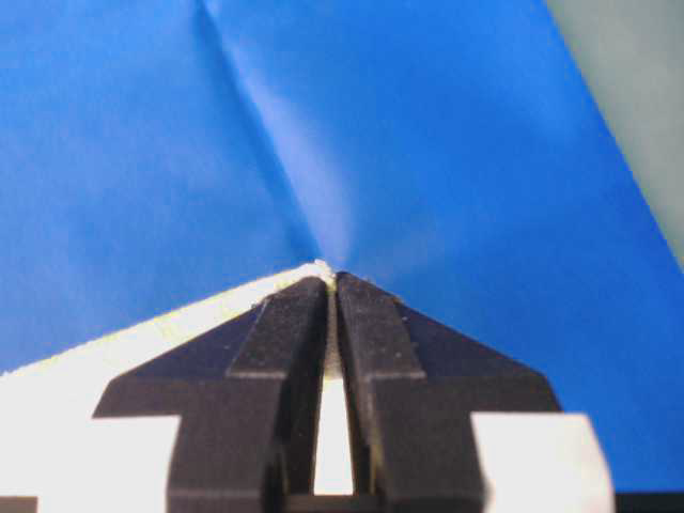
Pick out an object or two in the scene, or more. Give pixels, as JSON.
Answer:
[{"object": "pale cloth", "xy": [128, 342]}]

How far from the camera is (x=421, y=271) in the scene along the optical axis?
0.840ft

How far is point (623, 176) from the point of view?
26.2cm

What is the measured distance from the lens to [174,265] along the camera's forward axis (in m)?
0.260

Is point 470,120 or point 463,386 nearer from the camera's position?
point 463,386

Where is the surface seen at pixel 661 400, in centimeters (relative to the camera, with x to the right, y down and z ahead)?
(11.2, 4.6, 24.0)

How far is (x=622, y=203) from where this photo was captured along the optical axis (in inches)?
10.20

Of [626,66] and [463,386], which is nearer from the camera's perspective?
[463,386]

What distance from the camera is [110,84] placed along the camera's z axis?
277 mm

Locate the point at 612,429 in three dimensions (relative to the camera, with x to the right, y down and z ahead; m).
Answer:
(0.095, 0.056, 0.239)

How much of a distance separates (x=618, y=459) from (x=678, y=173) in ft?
0.355

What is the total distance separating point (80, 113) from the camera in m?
0.275

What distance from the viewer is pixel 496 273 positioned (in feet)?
0.831

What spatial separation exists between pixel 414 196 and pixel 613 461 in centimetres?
11.7

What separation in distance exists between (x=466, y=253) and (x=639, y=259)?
0.063 meters

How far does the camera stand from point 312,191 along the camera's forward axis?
265 millimetres

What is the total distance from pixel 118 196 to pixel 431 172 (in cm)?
12.0
